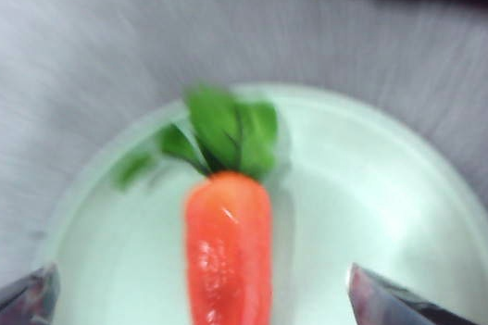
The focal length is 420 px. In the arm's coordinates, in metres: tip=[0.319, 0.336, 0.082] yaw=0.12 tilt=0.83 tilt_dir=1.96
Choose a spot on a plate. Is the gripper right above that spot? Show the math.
Plate: pixel (367, 214)
Spot straight below the gripper: (230, 295)
Gap right in the image: about 0.058 m
Gap up in the image: about 0.039 m
Image right, in the arm's axes = (cos(yaw), sin(yaw)) = (cos(0.12), sin(0.12)) = (0.993, 0.120)
Image up, in the arm's axes = (-sin(yaw), cos(yaw)) = (-0.120, 0.993)
Move = gap right * image right + gap up * image up = 0.058 * (0.993, 0.120) + 0.039 * (-0.120, 0.993) = (0.053, 0.046) m
Goal = tip + move = (0.319, 0.336) + (0.053, 0.046) = (0.372, 0.382) m
Distance to move = sqrt(0.053^2 + 0.046^2) = 0.070 m
Lined up (within 0.02 m)? 0.070 >= 0.02, so no
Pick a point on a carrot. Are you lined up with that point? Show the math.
Carrot: pixel (226, 268)
Spot straight below the gripper: (230, 295)
Gap right in the image: about -0.001 m
Gap up in the image: about 0.010 m
Image right, in the arm's axes = (cos(yaw), sin(yaw)) = (cos(0.12), sin(0.12)) = (0.993, 0.120)
Image up, in the arm's axes = (-sin(yaw), cos(yaw)) = (-0.120, 0.993)
Move = gap right * image right + gap up * image up = -0.001 * (0.993, 0.120) + 0.010 * (-0.120, 0.993) = (-0.002, 0.010) m
Goal = tip + move = (0.319, 0.336) + (-0.002, 0.010) = (0.317, 0.346) m
Distance to move = sqrt((-0.002)^2 + 0.010^2) = 0.010 m
Lined up (within 0.02 m)? 0.010 < 0.02, so yes
